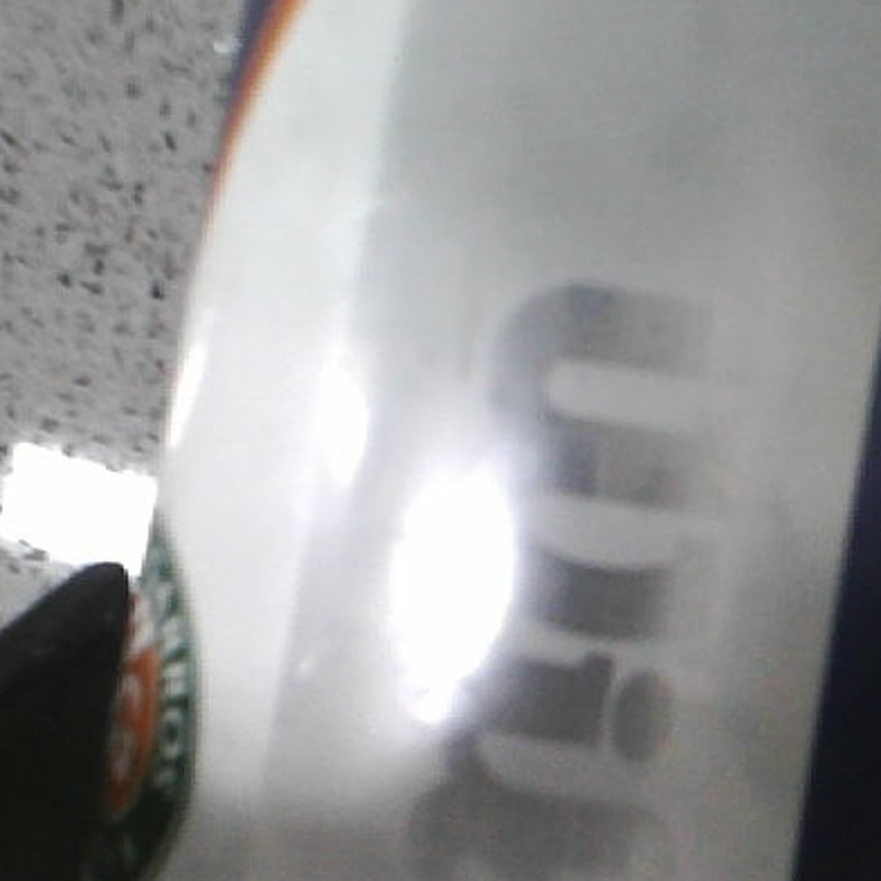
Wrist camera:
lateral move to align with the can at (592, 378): right: 0.4 cm
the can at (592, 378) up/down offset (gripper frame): up: 4.2 cm
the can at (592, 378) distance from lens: 7.4 cm
